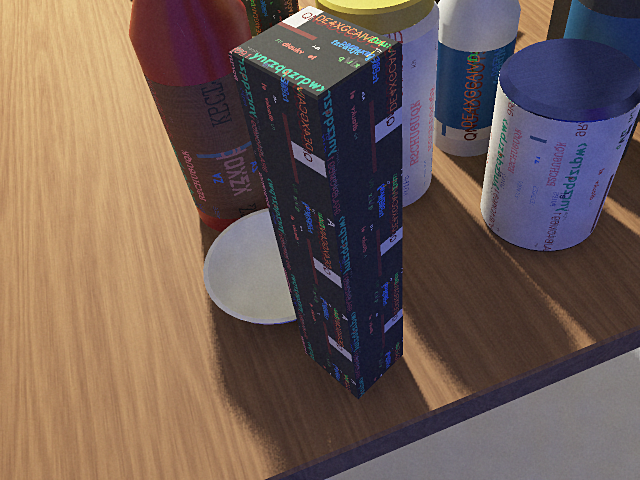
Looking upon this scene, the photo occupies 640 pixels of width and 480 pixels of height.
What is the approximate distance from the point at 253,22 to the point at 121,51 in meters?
0.172

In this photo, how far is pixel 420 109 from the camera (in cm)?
34.2

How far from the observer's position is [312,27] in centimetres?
19.1

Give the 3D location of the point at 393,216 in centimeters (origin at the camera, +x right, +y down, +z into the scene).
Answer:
(3.0, -1.0, 23.4)

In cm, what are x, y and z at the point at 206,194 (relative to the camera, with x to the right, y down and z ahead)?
(-7.5, -3.0, 38.0)

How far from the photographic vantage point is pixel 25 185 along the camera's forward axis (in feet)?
1.531

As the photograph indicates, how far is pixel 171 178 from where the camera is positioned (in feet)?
1.483

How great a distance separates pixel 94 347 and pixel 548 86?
0.996 ft

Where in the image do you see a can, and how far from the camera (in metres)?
[557, 141], 0.296 metres

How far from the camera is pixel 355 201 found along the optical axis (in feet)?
0.682

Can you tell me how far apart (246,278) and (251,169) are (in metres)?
0.071

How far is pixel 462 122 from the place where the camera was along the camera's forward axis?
0.408 m

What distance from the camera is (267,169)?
0.723 ft

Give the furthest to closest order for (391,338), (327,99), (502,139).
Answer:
(502,139), (391,338), (327,99)

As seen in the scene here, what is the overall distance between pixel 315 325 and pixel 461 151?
0.206 m

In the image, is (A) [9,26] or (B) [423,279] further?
(A) [9,26]

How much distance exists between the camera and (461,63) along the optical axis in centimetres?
37.4
